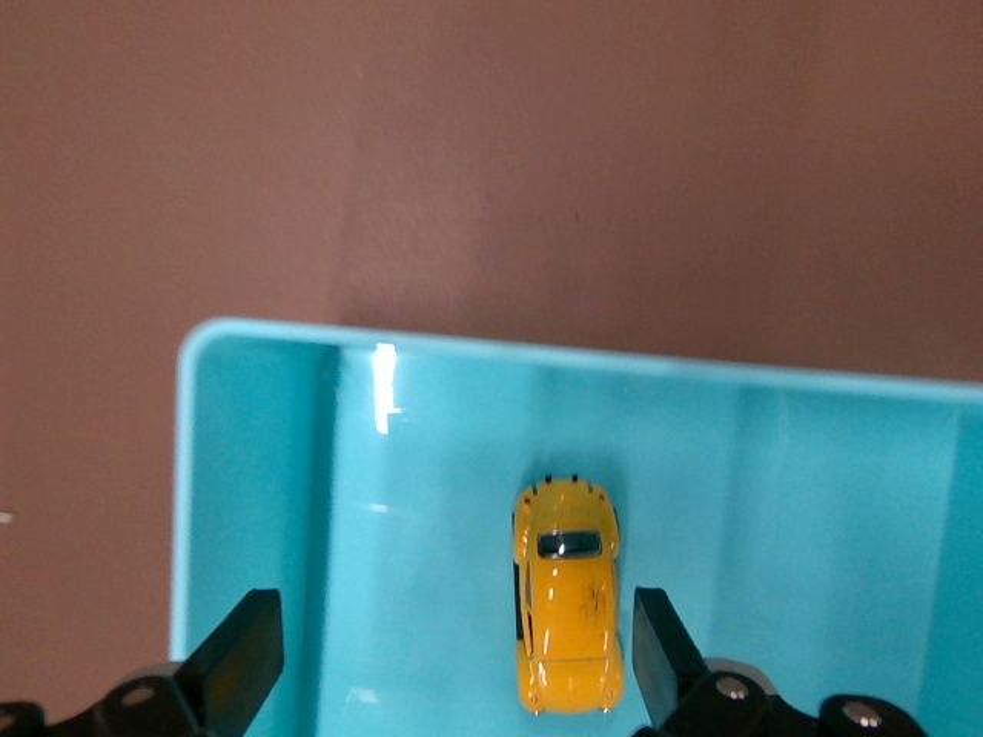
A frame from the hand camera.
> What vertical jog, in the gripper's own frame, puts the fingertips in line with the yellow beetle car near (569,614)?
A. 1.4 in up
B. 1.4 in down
B.
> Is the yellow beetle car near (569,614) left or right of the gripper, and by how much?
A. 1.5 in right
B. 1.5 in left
A.
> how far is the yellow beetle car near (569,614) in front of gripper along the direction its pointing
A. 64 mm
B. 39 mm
A.
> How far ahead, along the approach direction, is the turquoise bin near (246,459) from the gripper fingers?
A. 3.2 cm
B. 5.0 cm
B.
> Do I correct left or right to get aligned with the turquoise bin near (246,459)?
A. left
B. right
A.
